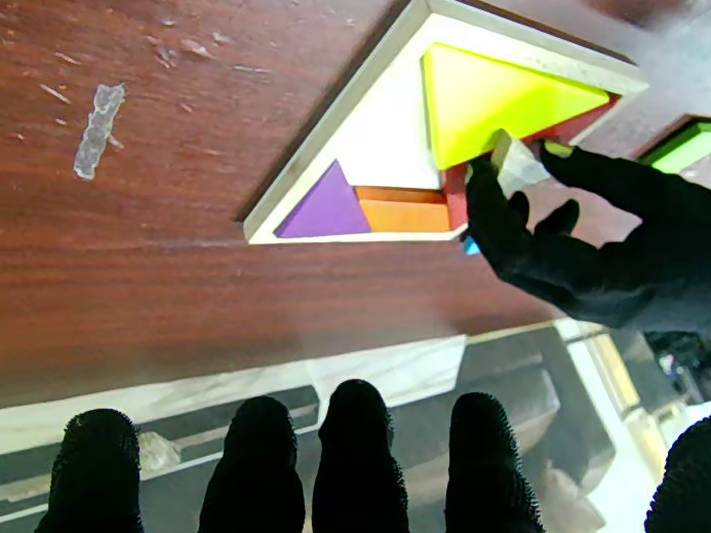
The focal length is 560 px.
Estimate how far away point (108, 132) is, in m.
0.21
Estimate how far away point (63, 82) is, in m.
0.18
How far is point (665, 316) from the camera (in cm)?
27.1
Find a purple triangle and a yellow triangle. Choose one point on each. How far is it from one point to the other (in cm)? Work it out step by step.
Purple triangle: pixel (328, 215), depth ≈ 31.6 cm
Yellow triangle: pixel (487, 94), depth ≈ 25.8 cm
Gap across the image ≈ 9.1 cm
Depth gap = 31.6 − 25.8 = 5.8 cm
Total distance = √(gap across the image² + depth gap²) = √(9.1² + 5.8²) = 10.8 cm
